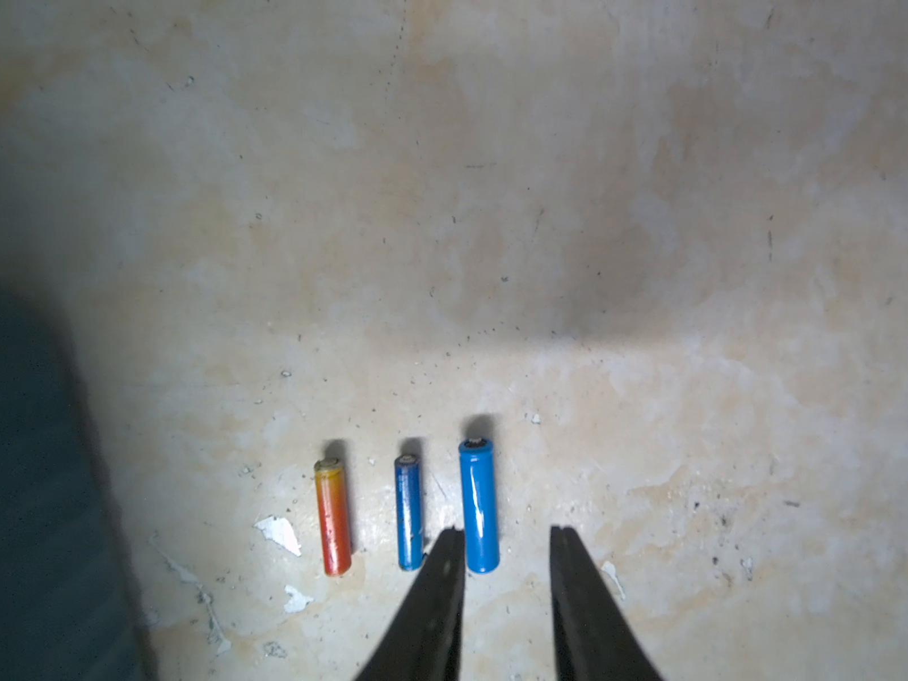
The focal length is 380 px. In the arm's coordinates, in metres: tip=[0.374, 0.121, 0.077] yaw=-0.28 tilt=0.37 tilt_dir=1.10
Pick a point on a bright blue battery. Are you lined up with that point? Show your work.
Bright blue battery: pixel (478, 466)
Going straight down, the gripper lands at: (482, 462)
Error right in the image ~ -0.002 m
Error up in the image ~ -0.002 m
Image right, in the arm's axes = (cos(yaw), sin(yaw)) = (cos(-0.28), sin(-0.28)) = (0.961, -0.276)
Image up, in the arm's axes = (-sin(yaw), cos(yaw)) = (0.276, 0.961)
Move = error right * image right + error up * image up = -0.002 * (0.961, -0.276) + (-0.002) * (0.276, 0.961) = (-0.002, -0.001) m
Goal = tip + move = (0.374, 0.121) + (-0.002, -0.001) = (0.372, 0.120) m
Length of the move = sqrt((-0.002)**2 + (-0.001)**2) = 0.002 m
Lined up (within 0.02 m)? 0.002 < 0.02, so yes
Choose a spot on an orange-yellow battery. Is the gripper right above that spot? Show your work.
Orange-yellow battery: pixel (330, 466)
Going straight down, the gripper lands at: (482, 462)
Error right in the image ~ -0.059 m
Error up in the image ~ -0.002 m
Image right, in the arm's axes = (cos(yaw), sin(yaw)) = (cos(-0.28), sin(-0.28)) = (0.961, -0.276)
Image up, in the arm's axes = (-sin(yaw), cos(yaw)) = (0.276, 0.961)
Move = error right * image right + error up * image up = -0.059 * (0.961, -0.276) + (-0.002) * (0.276, 0.961) = (-0.057, 0.014) m
Goal = tip + move = (0.374, 0.121) + (-0.057, 0.014) = (0.317, 0.135) m
Length of the move = sqrt((-0.057)**2 + 0.014**2) = 0.059 m
Lined up (within 0.02 m)? 0.059 >= 0.02, so no
